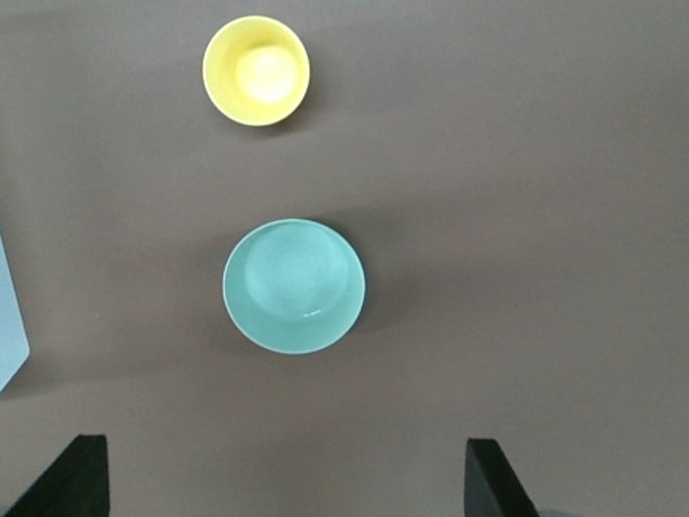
**Depth to the bowl located at x=294, y=275, please. In inches, please.**
approximately 21.8 in

**The bowl located at x=294, y=275 less wide than 3.2 in? Reply YES or NO.**
NO

